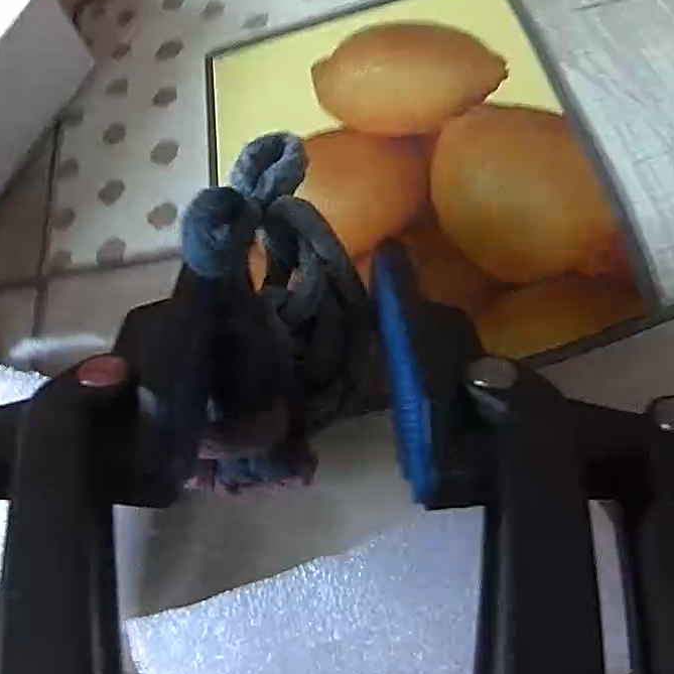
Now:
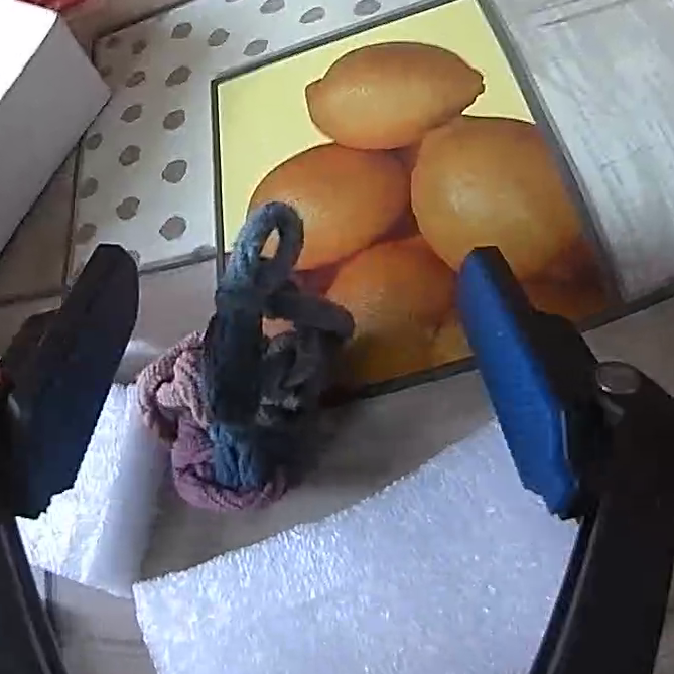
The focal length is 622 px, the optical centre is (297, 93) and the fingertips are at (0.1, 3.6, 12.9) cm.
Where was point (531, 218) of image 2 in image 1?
[561, 214]
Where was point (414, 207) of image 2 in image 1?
[434, 199]
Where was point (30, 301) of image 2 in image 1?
[1, 291]
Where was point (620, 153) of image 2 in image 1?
[655, 148]
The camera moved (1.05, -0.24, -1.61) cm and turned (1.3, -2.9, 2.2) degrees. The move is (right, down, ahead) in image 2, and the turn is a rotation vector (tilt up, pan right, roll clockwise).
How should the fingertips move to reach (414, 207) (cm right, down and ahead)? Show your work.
In image 1: (434, 199)
Lens distortion: small
With the camera's turn undone = (434, 199) rotated by (-1.3, 2.9, -2.2) degrees = (472, 209)
Parallax in x = 472 − 414 = 58 px
Pixels from centre = 472 − 297 = 175 px
Depth = (focal length × move right − pixels from centre × move ahead) ÷ parallax = (622 × 1.05 − 175 × (-1.61)) ÷ 58 = (653.1 − (-281.75)) ÷ 58 = 934.85 ÷ 58 = 16.1 cm
Right of the camera = (x − centre x) × depth ÷ focal length = (414 − 297) × 16.1 ÷ 622 = 3.0 cm
Down from the camera = (y − centre y) × depth ÷ focal length = (207 − 93) × 16.1 ÷ 622 = 3.0 cm
From the fingertips = (right, down, depth) − fingertips = (3.0, 3.0, 16.1) − (0.1, 3.6, 12.9) = (2.9, -0.6, 3.2) cm
Is that point where the fingertips would close? no
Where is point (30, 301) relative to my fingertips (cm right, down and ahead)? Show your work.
In image 1: (1, 291)
Lens distortion: too large to triangulate
Depth ≈ 17.9 cm
Right of the camera ≈ -8.6 cm
Down from the camera ≈ 6.7 cm
From the fingertips = (right, down, depth) − fingertips = (-8.6, 6.7, 17.9) − (0.1, 3.6, 12.9) = (-8.7, 3.1, 5.0) cm
Is that point where the fingertips would close? no
